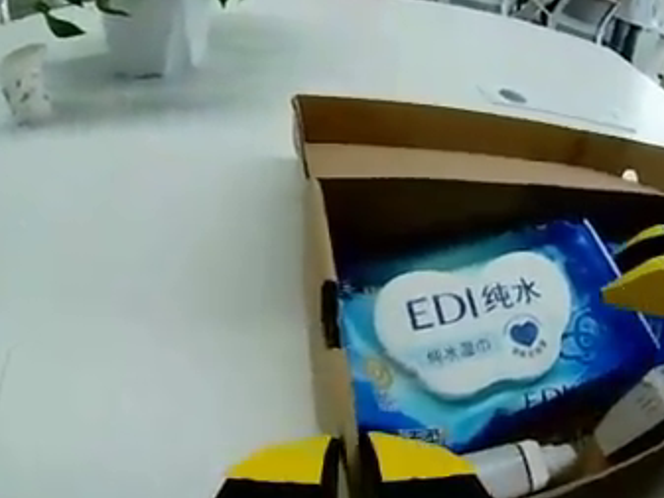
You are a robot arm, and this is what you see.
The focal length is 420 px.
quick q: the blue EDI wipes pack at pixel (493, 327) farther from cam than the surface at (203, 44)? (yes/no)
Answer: No
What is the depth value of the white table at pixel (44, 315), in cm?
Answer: 23.0 centimetres
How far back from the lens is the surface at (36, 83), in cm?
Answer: 36.3 centimetres
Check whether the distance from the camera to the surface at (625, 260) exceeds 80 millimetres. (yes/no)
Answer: Yes
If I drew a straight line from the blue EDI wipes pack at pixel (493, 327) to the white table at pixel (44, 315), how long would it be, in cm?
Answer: 28.0 centimetres
